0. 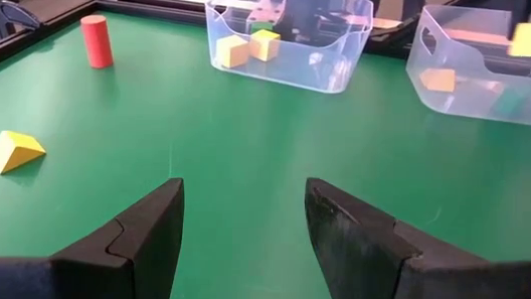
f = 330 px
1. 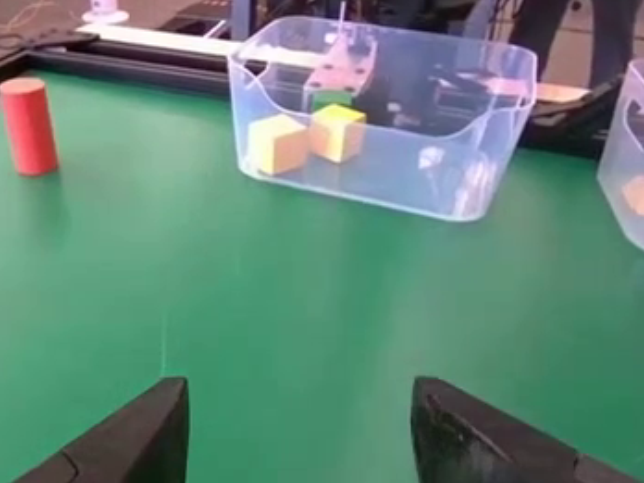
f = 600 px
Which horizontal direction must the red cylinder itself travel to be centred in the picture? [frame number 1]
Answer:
Right
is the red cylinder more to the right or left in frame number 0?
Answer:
Left
